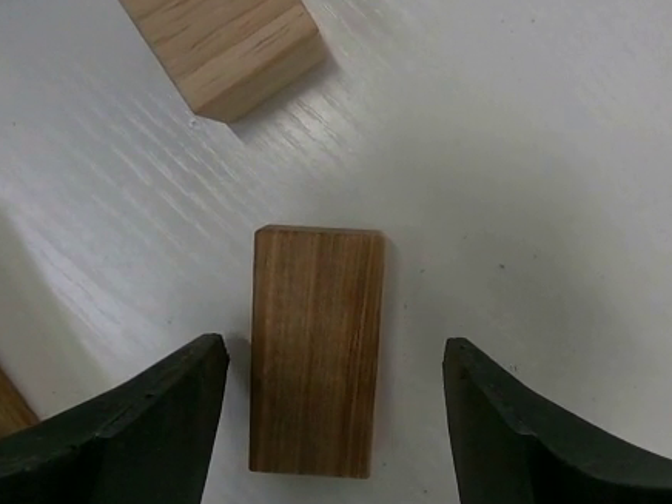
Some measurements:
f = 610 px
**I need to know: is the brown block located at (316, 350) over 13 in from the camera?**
nope

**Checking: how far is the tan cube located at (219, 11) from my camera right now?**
4.6 in

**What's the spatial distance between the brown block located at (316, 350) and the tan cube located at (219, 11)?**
2.9 in

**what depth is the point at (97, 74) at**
5.9 in

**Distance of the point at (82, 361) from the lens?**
6.2 in

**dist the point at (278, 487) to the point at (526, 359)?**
2.9 in

